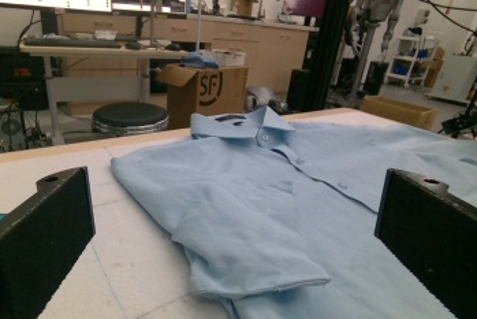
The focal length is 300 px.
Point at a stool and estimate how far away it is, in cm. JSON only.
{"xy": [129, 119], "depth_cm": 119.0}
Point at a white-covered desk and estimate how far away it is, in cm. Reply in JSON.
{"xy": [3, 185], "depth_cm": 29.6}
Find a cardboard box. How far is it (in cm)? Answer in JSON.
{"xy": [207, 89], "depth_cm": 188.2}
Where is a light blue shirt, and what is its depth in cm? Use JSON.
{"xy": [298, 185], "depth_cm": 33.8}
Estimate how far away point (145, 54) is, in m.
1.499
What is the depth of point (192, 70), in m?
1.774
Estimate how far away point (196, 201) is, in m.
0.251
